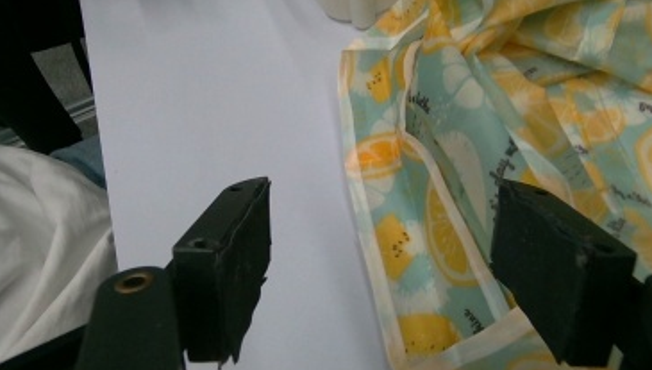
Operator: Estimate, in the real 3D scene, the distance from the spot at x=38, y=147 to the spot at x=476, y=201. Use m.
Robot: 0.60 m
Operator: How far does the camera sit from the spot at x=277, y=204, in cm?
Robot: 20 cm
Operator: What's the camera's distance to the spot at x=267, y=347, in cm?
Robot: 17 cm
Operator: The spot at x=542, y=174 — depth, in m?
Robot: 0.13 m
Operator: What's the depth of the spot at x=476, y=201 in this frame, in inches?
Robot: 6 in
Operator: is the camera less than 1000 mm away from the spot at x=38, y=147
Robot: yes
